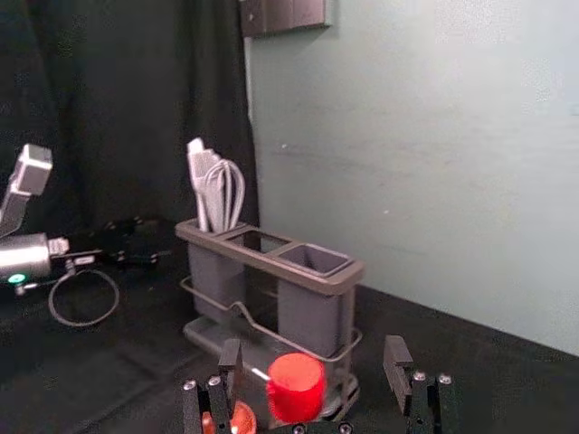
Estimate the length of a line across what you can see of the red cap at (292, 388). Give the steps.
True size ≈ 3.0 cm
Edges: (267, 388), (323, 388)
Size in the image = 323 - 267 = 56 px
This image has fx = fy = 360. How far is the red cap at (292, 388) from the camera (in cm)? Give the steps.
Depth = focal length · true size / size in the image = 360 · 3.0 / 56 = 19.3 cm
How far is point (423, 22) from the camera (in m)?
0.723
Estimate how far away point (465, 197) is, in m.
0.764
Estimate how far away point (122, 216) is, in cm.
98.6
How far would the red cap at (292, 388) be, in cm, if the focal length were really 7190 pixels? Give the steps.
Depth = focal length · true size / size in the image = 7190 · 3.0 / 56 = 385.2 cm
